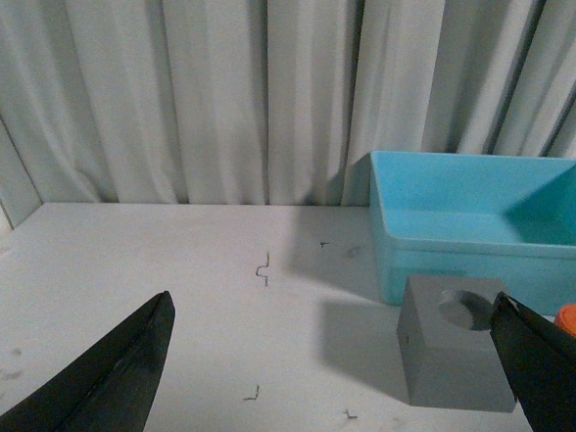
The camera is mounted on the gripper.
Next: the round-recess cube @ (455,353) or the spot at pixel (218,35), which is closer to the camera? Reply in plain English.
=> The round-recess cube @ (455,353) is closer.
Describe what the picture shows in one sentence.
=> A grey block with a hole in its top sits beside a light blue open bin and a partly hidden orange object on a white surface, with pale curtains behind and dark gripper fingers in the foreground.
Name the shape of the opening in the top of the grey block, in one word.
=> Round
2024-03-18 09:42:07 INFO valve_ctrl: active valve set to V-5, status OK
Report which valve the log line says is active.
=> Valve V-5
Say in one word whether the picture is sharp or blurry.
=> Sharp
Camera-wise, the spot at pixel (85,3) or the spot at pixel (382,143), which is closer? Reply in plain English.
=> The nearer one is the spot at pixel (85,3).
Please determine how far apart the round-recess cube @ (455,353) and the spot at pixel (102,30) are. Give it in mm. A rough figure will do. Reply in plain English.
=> Approximately 549 mm.
